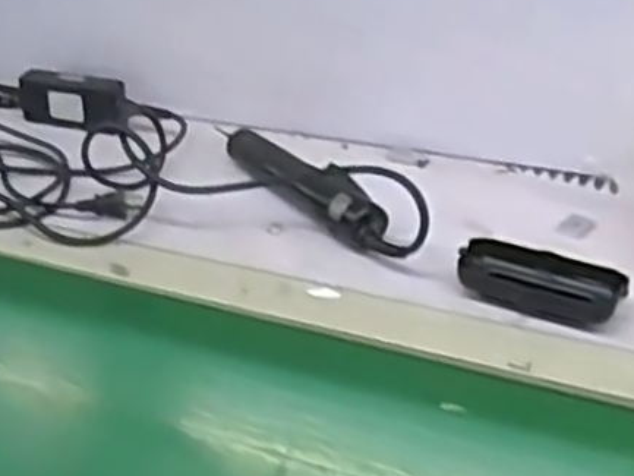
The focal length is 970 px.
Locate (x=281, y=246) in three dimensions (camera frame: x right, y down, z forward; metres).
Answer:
(-0.030, 0.007, 0.793)

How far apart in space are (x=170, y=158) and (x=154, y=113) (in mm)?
50

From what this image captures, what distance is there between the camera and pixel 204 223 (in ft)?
2.630

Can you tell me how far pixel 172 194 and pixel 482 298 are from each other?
25.9cm

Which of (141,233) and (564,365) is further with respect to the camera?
(141,233)

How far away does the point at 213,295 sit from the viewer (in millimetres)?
735

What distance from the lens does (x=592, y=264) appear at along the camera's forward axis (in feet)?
2.416

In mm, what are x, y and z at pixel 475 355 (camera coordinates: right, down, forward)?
(103, 78, 687)

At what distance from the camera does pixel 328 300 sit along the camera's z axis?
0.732 metres

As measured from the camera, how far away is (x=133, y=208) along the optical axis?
79.8 cm

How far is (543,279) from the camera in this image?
75.3cm

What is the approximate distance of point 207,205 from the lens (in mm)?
810

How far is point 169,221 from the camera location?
0.792 meters

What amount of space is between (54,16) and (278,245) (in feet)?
4.317

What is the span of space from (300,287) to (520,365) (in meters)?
0.166

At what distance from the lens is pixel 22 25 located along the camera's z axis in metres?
1.867

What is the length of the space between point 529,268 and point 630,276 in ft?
0.236

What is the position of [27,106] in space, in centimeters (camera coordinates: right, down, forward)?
(-30.2, -13.7, 97.0)

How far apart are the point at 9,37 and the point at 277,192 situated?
125.0 cm
